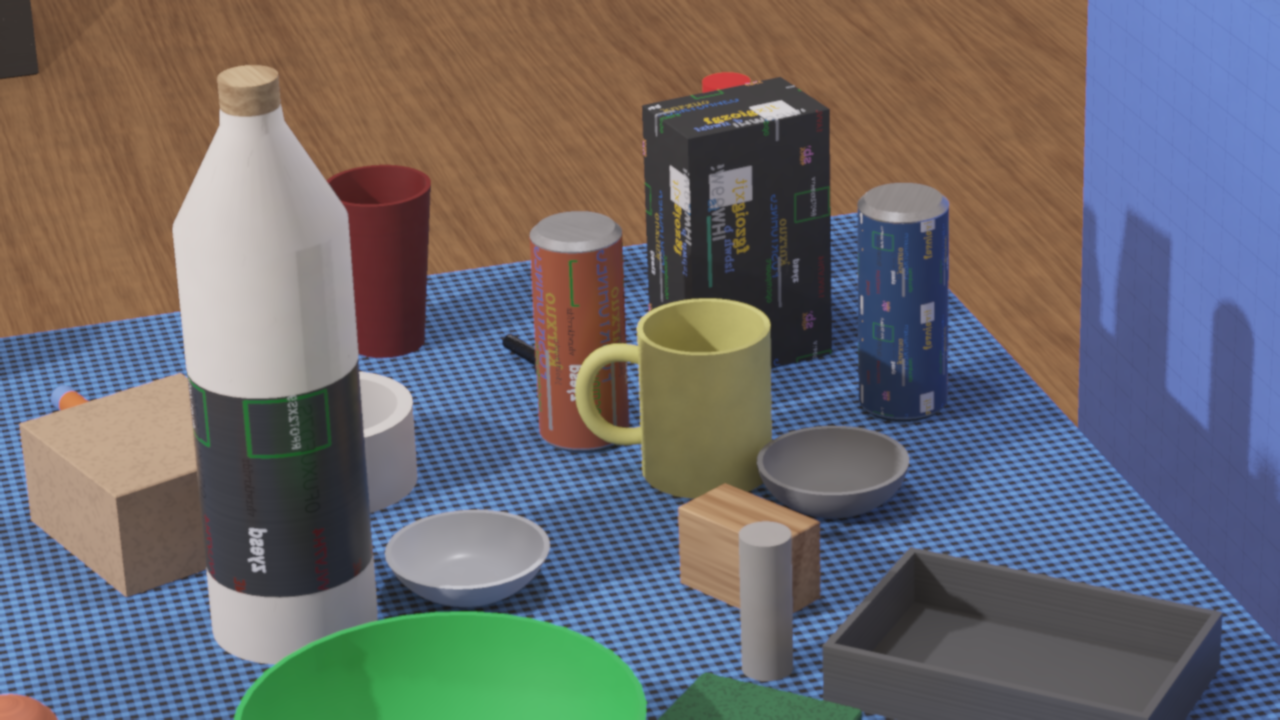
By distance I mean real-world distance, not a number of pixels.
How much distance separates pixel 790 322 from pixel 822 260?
4.3cm

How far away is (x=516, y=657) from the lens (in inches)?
66.96

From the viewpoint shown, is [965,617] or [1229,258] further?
[1229,258]

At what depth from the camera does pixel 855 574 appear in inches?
73.06

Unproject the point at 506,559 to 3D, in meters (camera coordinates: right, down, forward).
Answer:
(-0.073, 0.109, 1.871)

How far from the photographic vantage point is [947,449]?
1986mm

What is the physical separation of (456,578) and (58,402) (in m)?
0.335

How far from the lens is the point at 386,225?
2.076 metres

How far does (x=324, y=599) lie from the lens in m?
1.778

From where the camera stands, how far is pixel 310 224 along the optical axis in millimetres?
1700

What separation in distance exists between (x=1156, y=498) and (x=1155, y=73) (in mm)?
299

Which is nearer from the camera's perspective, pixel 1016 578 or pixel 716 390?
pixel 1016 578

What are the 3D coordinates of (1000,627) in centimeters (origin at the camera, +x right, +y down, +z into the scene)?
(18.9, 14.0, 179.3)

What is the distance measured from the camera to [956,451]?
198.3 cm

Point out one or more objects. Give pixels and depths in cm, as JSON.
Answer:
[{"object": "box", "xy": [120, 484], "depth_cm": 184.4}, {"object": "bowl", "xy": [833, 470], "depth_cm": 195.4}]

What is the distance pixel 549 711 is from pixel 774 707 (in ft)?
0.366

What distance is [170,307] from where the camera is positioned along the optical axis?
13.852ft
